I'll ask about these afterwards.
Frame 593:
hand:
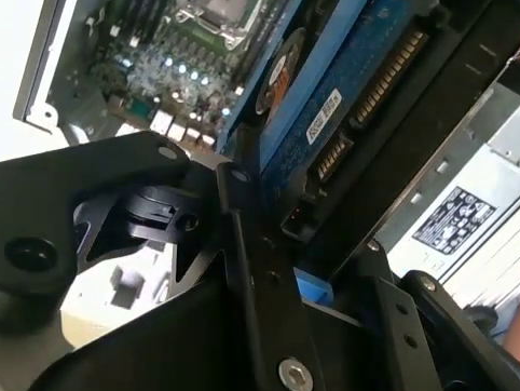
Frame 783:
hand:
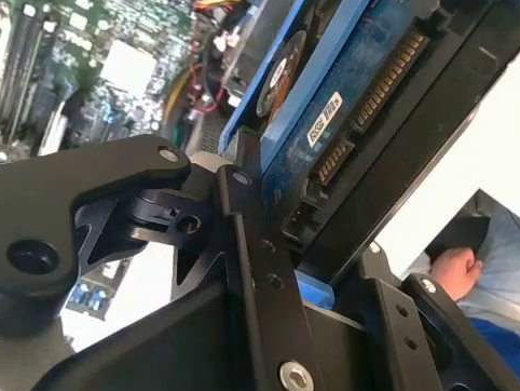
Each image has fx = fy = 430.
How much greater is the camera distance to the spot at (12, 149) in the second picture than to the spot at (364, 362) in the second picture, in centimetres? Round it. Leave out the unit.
42
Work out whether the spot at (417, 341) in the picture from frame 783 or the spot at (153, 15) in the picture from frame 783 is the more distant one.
spot at (153, 15) in the picture from frame 783
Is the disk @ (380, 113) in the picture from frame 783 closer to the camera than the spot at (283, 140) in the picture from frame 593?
Yes.
